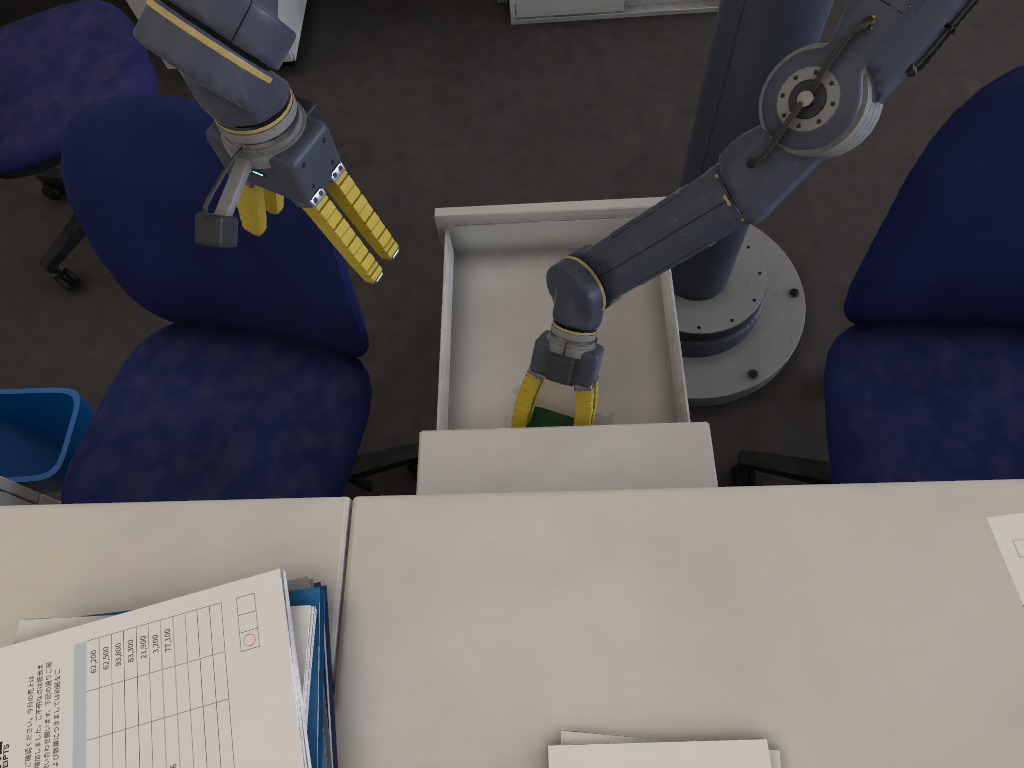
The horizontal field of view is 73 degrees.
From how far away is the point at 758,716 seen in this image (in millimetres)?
680

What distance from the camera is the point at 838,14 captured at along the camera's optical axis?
2.100m

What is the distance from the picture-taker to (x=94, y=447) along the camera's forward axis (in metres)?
1.114

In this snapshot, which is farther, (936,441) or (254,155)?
(936,441)

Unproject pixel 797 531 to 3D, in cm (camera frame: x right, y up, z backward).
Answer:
(31.1, -16.1, -75.4)

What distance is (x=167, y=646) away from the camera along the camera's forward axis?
65.3 centimetres

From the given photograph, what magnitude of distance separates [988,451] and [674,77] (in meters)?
1.438

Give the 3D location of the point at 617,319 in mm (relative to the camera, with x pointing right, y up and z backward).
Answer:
(172, 105, -1132)

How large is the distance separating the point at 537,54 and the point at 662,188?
63.4cm

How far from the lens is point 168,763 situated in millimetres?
609

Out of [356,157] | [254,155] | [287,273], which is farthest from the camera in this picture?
[356,157]

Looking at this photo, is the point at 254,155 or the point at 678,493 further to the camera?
the point at 678,493

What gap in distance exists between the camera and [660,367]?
108.9 centimetres

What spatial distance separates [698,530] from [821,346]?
3.397ft

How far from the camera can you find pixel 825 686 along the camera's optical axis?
0.687 meters

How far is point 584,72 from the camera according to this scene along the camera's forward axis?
6.773ft

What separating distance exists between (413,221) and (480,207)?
2.555ft

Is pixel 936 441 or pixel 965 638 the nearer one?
pixel 965 638

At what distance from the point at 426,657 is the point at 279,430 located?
0.521 meters

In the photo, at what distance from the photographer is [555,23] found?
216.6 centimetres

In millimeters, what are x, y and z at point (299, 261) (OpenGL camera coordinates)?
(-299, 172, -974)

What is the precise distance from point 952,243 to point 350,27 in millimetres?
1939

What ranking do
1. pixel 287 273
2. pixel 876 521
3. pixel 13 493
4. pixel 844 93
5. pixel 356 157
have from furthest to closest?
pixel 356 157 → pixel 13 493 → pixel 287 273 → pixel 876 521 → pixel 844 93
